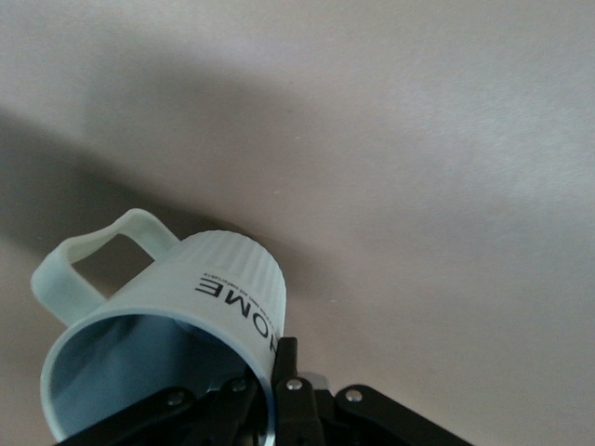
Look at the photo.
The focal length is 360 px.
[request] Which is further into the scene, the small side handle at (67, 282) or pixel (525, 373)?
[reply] Pixel (525, 373) is more distant.
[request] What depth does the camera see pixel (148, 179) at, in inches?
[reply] Depth: 8.3 in.
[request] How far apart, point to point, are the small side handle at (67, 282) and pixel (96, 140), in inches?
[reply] It's about 4.0 in.
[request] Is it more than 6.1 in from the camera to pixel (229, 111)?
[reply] Yes
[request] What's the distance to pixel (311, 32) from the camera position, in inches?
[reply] I'd estimate 7.2 in.
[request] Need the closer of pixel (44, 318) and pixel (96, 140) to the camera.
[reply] Pixel (96, 140) is nearer.
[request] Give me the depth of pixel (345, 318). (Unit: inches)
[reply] It's about 9.0 in away.
